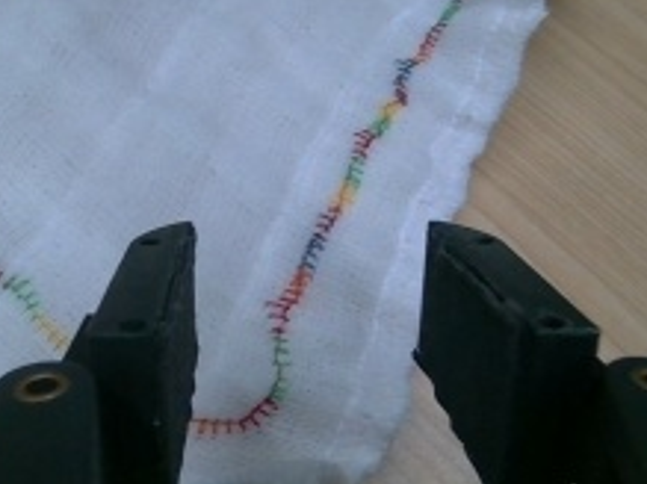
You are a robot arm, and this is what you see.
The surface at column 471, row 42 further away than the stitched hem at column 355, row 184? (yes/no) yes
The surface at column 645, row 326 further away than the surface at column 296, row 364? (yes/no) yes
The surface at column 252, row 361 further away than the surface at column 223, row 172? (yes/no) no
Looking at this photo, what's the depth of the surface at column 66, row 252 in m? 0.149
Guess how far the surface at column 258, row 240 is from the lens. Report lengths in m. 0.163
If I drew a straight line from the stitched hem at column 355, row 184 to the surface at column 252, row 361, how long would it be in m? 0.058
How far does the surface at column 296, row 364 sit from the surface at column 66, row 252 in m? 0.061
